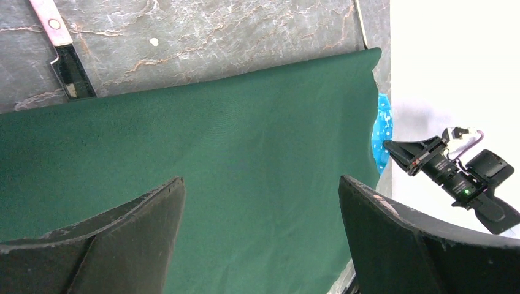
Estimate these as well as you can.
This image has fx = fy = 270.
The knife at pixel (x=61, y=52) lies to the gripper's left.
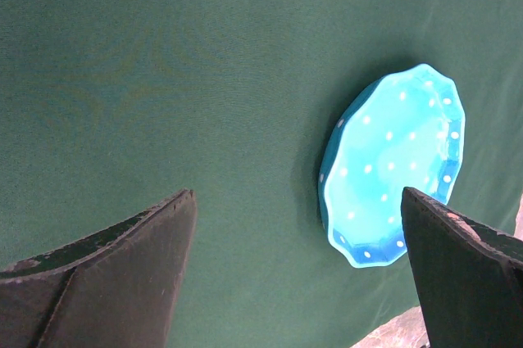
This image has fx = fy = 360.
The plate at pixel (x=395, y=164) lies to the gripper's right.
